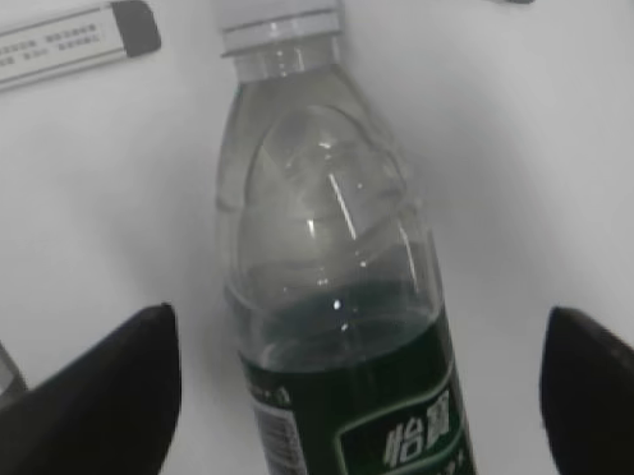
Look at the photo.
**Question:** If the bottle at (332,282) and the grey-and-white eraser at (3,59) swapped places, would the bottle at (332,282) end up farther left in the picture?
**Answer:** yes

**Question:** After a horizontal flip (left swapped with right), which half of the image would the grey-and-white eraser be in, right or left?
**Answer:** right

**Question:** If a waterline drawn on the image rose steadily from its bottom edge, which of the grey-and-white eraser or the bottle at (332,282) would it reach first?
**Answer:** the bottle

